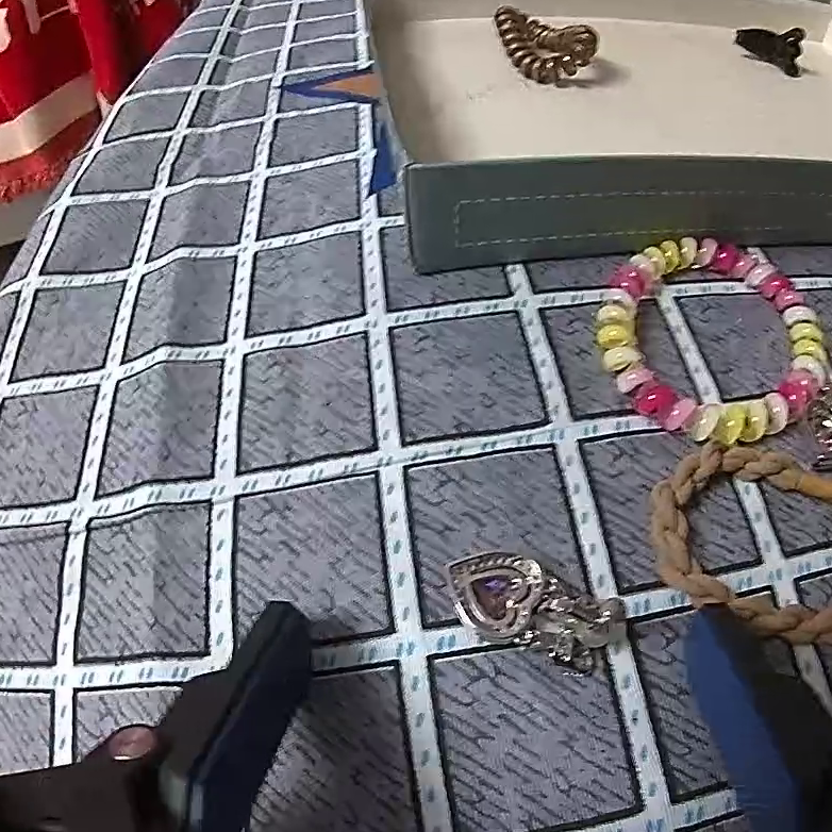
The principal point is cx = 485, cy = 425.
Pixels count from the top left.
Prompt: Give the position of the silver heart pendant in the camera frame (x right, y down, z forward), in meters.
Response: 0.006, 0.032, 0.124

